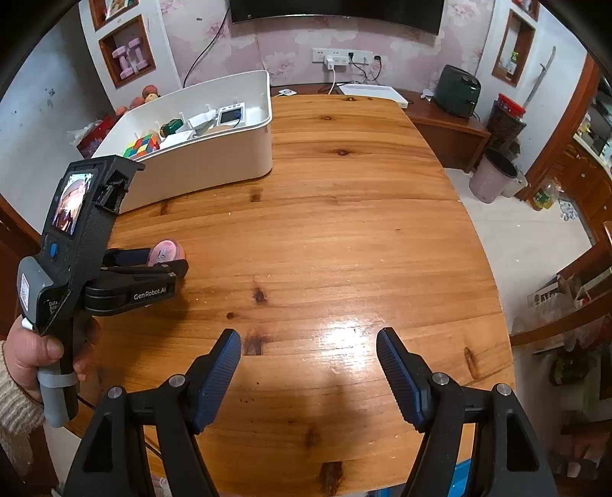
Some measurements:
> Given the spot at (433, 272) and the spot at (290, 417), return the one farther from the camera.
The spot at (433, 272)
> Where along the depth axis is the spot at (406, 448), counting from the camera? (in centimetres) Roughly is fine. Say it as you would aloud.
Sixteen centimetres
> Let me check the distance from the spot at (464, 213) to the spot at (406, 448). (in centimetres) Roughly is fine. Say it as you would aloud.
Thirty centimetres
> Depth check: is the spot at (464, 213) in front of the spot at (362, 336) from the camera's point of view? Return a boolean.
False
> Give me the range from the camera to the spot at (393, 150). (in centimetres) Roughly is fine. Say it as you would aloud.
Thirty-two centimetres
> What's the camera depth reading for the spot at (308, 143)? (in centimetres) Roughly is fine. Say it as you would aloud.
Thirty-three centimetres
